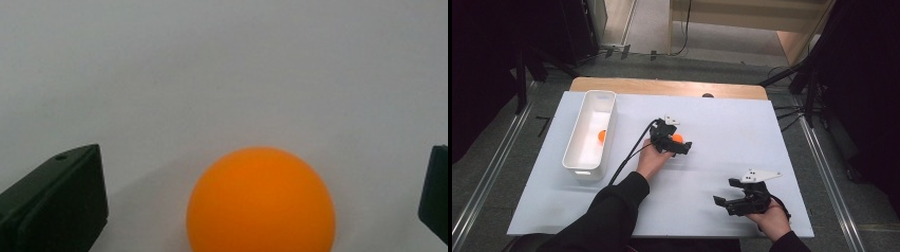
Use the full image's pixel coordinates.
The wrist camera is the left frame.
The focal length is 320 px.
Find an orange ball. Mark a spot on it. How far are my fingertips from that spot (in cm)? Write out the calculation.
Where the fingertips would meet: at (257, 170), depth ≈ 11.2 cm
Orange ball: at (261, 221), depth ≈ 7.4 cm
Forward = object depth - fingertip depth = 7.4 - 11.2 = -3.8 cm
Right of the fingertips ≈ -0.3 cm
Down from the fingertips ≈ 1.0 cm
Distance = sqrt(forward^2 + right^2 + down^2) = sqrt((-3.8)^2 + (-0.3)^2 + 1.0^2) = 3.9 cm
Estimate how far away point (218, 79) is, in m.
0.14
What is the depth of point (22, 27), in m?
0.14
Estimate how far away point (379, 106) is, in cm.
14.0
